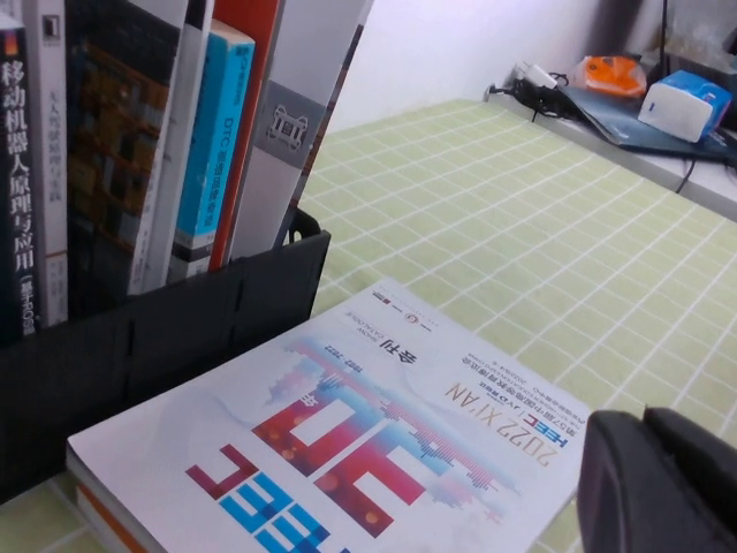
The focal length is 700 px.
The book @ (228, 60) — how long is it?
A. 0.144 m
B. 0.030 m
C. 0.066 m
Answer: A. 0.144 m
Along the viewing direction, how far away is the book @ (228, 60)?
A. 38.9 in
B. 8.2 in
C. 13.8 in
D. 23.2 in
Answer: C. 13.8 in
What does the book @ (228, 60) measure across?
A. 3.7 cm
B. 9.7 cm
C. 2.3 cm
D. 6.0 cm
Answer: C. 2.3 cm
